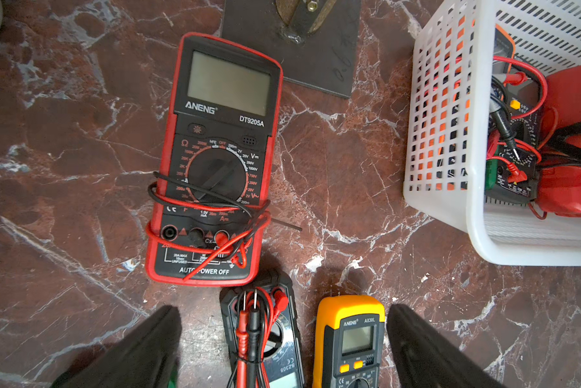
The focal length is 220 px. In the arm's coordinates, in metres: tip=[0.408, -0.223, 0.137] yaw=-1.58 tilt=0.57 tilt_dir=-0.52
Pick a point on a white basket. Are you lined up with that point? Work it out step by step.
White basket: pixel (433, 168)
Where the gripper would land: (251, 260)
Error right in the picture ≈ 0.169 m
Error up in the picture ≈ 0.074 m
Picture right, in the arm's axes = (cos(yaw), sin(yaw)) = (cos(-1.58), sin(-1.58)) = (-0.009, -1.000)
Picture up, in the arm's axes = (-sin(yaw), cos(yaw)) = (1.000, -0.009)
Move = error right × picture right + error up × picture up = 0.169 × (-0.009, -1.000) + 0.074 × (1.000, -0.009) = (0.072, -0.170) m
New position = tip + move = (0.408, -0.223) + (0.072, -0.170) = (0.480, -0.393) m
Length of the move = √(0.072² + (-0.170)²) = 0.185 m
Lined up (within 0.02 m)? 0.185 ≥ 0.02, so no
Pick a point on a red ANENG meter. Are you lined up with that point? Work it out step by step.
Red ANENG meter: pixel (210, 220)
Where the gripper would land: (251, 260)
Error right in the picture ≈ -0.032 m
Error up in the picture ≈ 0.032 m
Picture right, in the arm's axes = (cos(yaw), sin(yaw)) = (cos(-1.58), sin(-1.58)) = (-0.009, -1.000)
Picture up, in the arm's axes = (-sin(yaw), cos(yaw)) = (1.000, -0.009)
Move = error right × picture right + error up × picture up = -0.032 × (-0.009, -1.000) + 0.032 × (1.000, -0.009) = (0.032, 0.032) m
New position = tip + move = (0.408, -0.223) + (0.032, 0.032) = (0.440, -0.191) m
Length of the move = √(0.032² + 0.032²) = 0.045 m
Lined up (within 0.02 m)? 0.045 ≥ 0.02, so no
